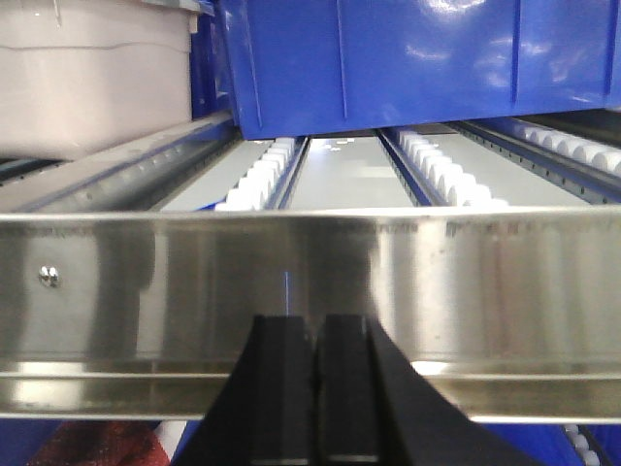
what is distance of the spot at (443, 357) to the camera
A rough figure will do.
It's about 19 centimetres away.
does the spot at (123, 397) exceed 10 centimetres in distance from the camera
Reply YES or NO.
YES
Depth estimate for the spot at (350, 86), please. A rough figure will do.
Roughly 57 centimetres.
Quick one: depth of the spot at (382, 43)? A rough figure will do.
It's roughly 55 centimetres from the lens.
